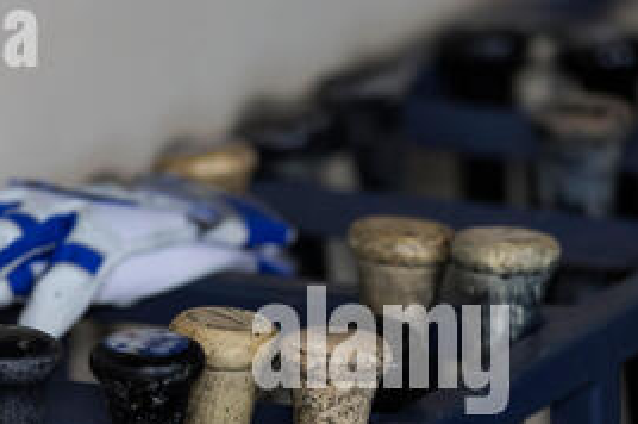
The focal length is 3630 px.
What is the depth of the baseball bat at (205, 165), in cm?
195.8
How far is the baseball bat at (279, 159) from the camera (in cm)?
205.9
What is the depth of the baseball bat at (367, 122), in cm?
212.1
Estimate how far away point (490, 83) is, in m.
2.191
